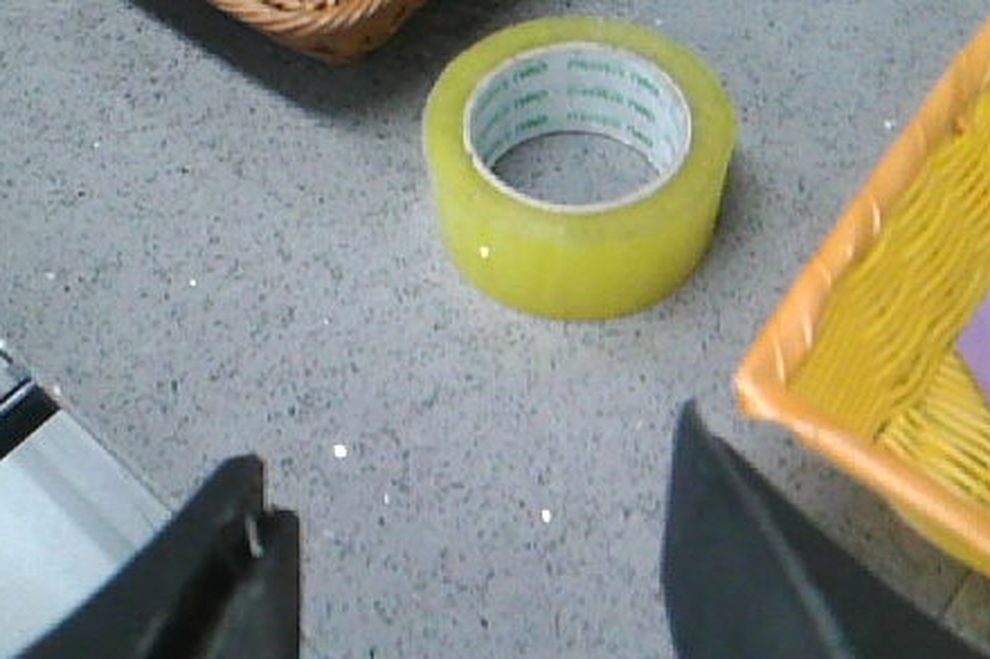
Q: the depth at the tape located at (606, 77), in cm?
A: The depth is 43.2 centimeters.
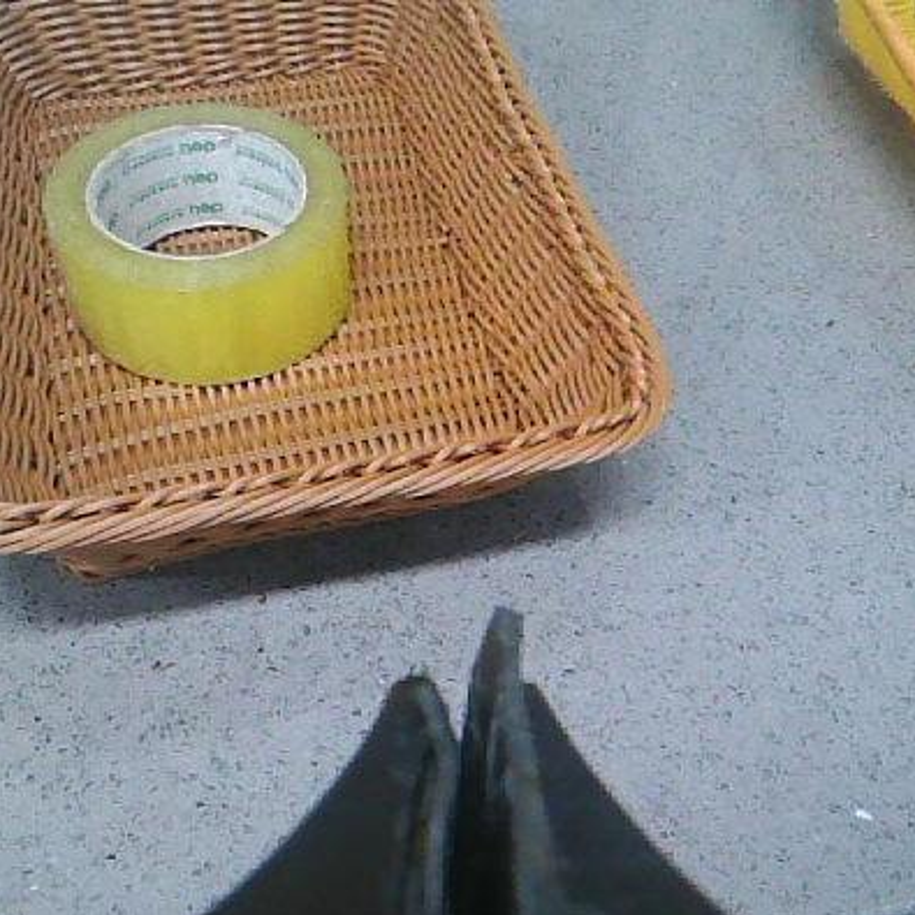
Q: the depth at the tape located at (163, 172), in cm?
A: The depth is 45.7 centimeters.
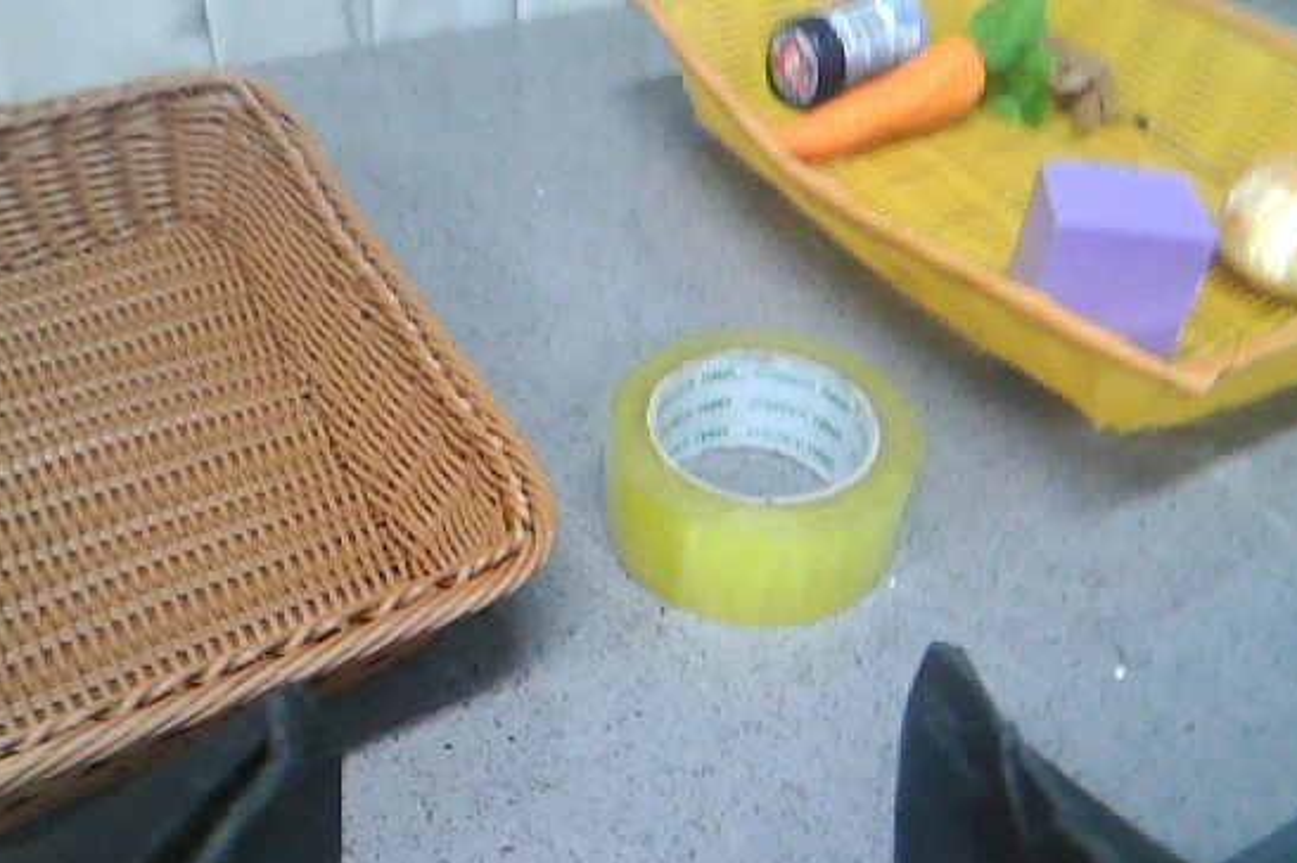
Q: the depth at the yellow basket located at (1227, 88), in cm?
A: The depth is 61.3 centimeters.
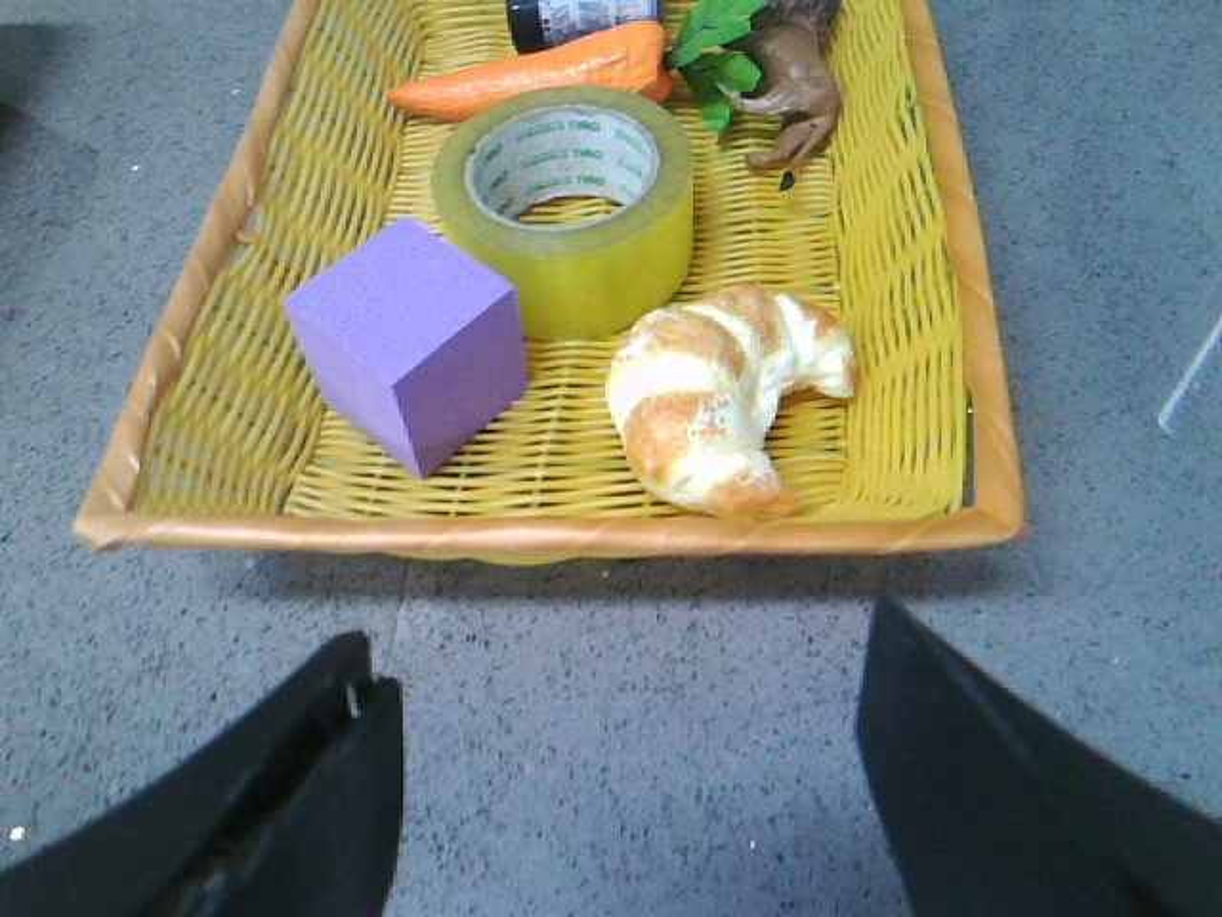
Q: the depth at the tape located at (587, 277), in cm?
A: The depth is 36.9 centimeters.
